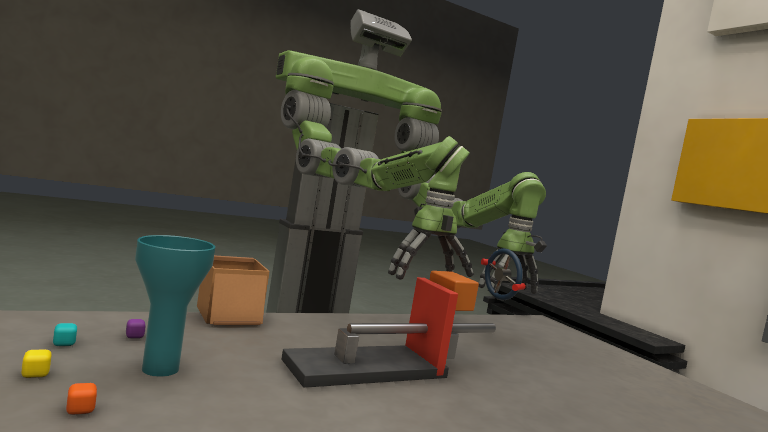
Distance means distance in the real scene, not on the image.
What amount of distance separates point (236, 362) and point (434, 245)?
9.072m

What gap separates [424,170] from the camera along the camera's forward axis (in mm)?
1119

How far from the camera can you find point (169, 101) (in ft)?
35.743

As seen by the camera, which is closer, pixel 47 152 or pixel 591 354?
pixel 591 354

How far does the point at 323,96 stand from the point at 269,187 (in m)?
11.001

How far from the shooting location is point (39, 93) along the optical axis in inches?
385.58

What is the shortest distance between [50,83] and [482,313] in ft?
30.901

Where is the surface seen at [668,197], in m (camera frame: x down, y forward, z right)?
(-0.075, 2.083, 1.151)

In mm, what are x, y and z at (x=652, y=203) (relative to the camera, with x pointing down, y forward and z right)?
(-52, 2139, 1115)

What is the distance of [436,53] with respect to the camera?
13.849 metres

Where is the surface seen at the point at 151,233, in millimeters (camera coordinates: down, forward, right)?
(218, 6412, -2895)

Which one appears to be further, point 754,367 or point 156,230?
point 156,230

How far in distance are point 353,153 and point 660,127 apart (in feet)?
4.984

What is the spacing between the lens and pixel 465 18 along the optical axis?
14.120 metres

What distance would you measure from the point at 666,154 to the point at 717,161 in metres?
0.246

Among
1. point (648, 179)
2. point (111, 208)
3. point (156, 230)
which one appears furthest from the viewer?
point (111, 208)

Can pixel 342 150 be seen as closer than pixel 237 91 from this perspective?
Yes

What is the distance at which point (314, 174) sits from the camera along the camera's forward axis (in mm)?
1430

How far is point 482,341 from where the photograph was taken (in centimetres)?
128.6

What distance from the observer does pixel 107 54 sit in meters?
10.226

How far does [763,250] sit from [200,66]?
11196 mm

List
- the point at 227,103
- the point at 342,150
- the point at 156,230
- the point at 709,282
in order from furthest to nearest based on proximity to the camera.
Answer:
the point at 227,103 > the point at 156,230 > the point at 709,282 > the point at 342,150

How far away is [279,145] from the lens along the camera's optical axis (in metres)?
12.175
